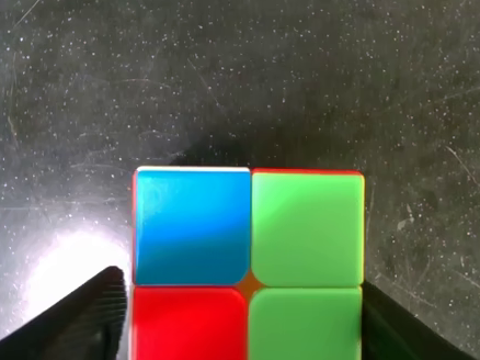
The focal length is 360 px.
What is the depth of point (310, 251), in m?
0.080
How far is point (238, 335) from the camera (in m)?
0.078
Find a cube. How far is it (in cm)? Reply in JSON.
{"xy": [192, 213], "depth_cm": 7.9}
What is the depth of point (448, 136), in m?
0.132
